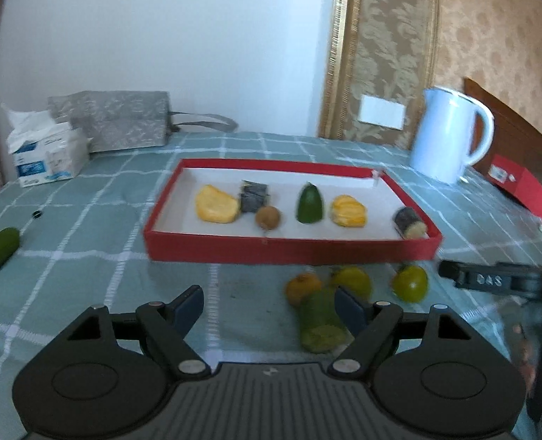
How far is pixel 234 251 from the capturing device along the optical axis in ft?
0.75

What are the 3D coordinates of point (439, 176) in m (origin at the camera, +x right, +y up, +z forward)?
(0.414, 0.110, 0.546)

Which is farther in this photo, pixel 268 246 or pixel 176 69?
pixel 176 69

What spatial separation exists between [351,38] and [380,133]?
1.085 ft

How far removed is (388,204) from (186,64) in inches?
27.11

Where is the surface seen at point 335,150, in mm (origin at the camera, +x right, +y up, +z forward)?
(155, 168, 611)

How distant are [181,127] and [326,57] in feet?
1.50

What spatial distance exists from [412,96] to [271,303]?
2.863 ft

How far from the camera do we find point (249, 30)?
2.113 ft

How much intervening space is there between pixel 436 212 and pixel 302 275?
33.4cm

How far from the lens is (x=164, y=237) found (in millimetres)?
213

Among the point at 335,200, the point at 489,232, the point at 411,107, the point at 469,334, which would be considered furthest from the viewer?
the point at 411,107

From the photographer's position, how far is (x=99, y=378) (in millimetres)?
46

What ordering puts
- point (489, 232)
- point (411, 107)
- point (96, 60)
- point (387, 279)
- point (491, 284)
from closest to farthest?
point (491, 284) < point (387, 279) < point (489, 232) < point (96, 60) < point (411, 107)

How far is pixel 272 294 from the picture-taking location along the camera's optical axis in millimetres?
215

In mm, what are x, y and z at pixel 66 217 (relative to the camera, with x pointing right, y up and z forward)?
(-265, 5, 267)

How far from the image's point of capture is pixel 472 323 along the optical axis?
19.0 centimetres

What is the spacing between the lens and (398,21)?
0.59 m

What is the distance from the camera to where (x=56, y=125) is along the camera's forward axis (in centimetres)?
32.1

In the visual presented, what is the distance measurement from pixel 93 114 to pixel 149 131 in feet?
0.44

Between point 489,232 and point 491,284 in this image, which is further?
point 489,232

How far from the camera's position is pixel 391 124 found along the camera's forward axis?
30.87 inches

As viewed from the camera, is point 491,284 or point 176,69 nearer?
point 491,284
